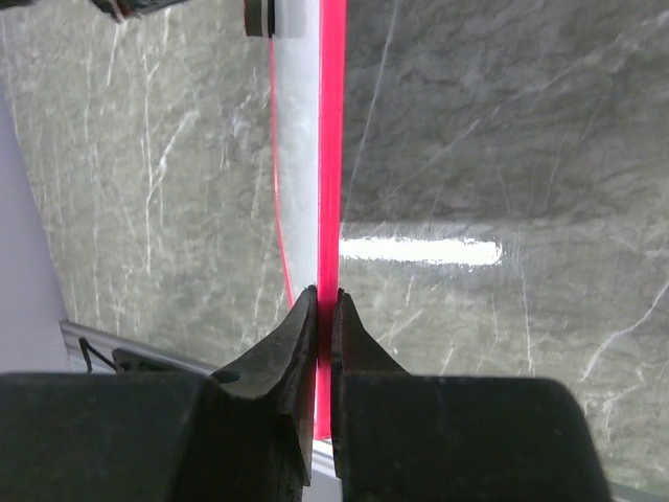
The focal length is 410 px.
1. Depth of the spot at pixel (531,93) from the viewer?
Roughly 262 millimeters.
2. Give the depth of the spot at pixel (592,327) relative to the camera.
Roughly 277 millimeters.
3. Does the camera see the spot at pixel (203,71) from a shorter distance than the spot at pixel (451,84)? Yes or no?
No.
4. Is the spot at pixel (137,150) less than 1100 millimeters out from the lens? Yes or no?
Yes.
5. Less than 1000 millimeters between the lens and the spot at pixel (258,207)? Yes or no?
Yes.
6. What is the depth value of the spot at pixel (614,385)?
Roughly 279 millimeters.
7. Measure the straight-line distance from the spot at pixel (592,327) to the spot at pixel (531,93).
Roughly 162 millimeters.
